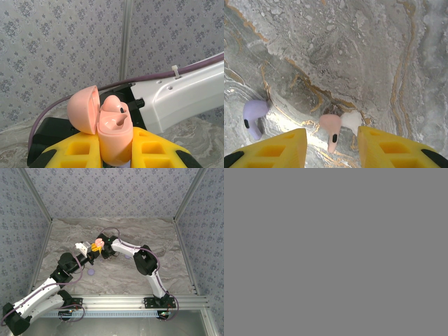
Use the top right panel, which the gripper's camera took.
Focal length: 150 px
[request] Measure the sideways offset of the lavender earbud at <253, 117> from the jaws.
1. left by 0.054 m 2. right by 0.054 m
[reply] 1
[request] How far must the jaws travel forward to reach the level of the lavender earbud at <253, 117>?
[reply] 0.014 m
